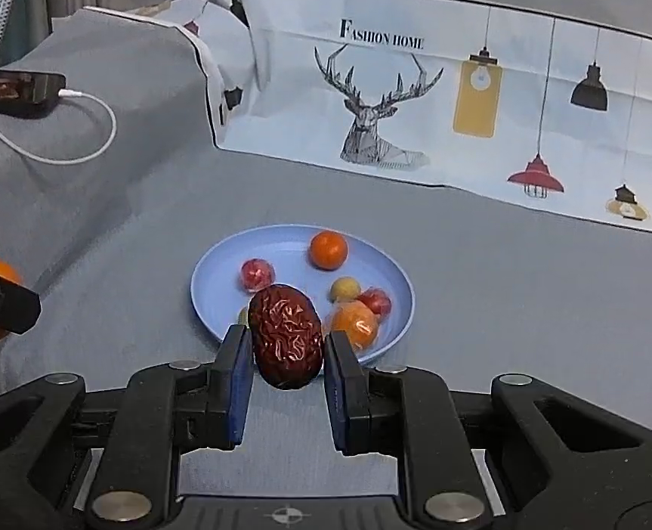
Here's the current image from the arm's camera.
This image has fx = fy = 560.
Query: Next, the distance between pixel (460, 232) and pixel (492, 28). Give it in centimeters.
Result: Roughly 32.5 centimetres.
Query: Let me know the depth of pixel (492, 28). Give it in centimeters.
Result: Roughly 73.1 centimetres.
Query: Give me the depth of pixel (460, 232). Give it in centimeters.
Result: Roughly 62.9 centimetres.
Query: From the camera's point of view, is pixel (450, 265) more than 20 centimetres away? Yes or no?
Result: Yes.
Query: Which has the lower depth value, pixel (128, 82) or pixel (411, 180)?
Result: Pixel (128, 82).
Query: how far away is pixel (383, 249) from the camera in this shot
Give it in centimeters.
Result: Roughly 59.2 centimetres.
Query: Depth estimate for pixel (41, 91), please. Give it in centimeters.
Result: Roughly 45.4 centimetres.
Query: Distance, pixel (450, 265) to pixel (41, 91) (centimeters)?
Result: Roughly 43.8 centimetres.
